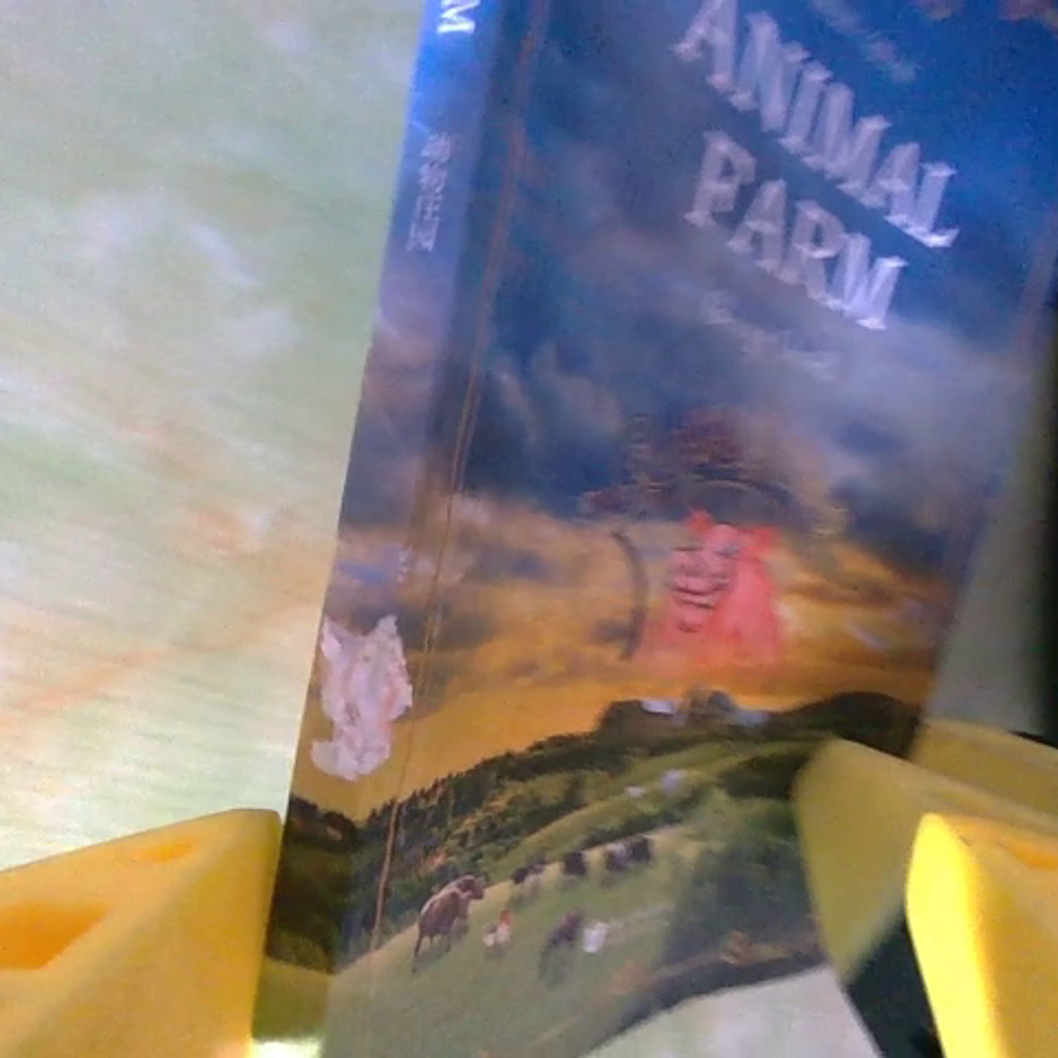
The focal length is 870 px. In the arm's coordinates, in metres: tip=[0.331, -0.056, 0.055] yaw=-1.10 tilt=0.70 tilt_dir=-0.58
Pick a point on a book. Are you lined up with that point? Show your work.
Book: at (721, 664)
Spot straight below the gripper: (424, 679)
Offset right in the image ≈ 0.044 m
Offset up in the image ≈ -0.001 m
Image right, in the arm's axes = (cos(yaw), sin(yaw)) = (cos(-1.10), sin(-1.10)) = (0.454, -0.891)
Image up, in the arm's axes = (-sin(yaw), cos(yaw)) = (0.891, 0.454)
Move = offset right * image right + offset up * image up = 0.044 * (0.454, -0.891) + (-0.001) * (0.891, 0.454) = (0.019, -0.040) m
Target = tip + move = (0.331, -0.056) + (0.019, -0.040) = (0.350, -0.096) m
Length of the move = sqrt(0.019^2 + (-0.040)^2) = 0.044 m
Lined up (within 0.02 m)? 0.044 >= 0.02, so no
